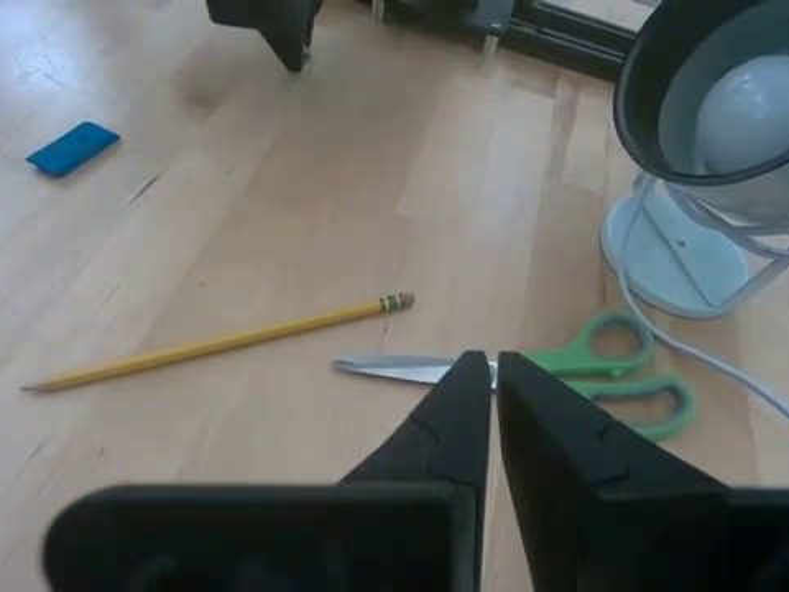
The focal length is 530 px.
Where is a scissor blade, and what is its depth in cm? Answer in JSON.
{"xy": [416, 369], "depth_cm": 27.9}
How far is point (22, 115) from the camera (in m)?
0.330
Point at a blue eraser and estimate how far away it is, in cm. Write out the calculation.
Position in the image: (91, 138)
Edges: (39, 170), (106, 128)
Apparent size = sqrt((106 - 39)^2 + (170 - 128)^2) = 79 px
Actual size: about 4.7 cm
Distance = focal length * actual size / apparent size = 530 * 4.7 / 79 = 31.5 cm
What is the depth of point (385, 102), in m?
0.409
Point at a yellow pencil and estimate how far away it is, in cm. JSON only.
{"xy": [390, 303], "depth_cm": 29.7}
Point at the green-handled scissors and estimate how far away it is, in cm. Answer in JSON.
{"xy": [572, 362], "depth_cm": 29.4}
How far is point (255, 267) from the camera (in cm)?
29.8
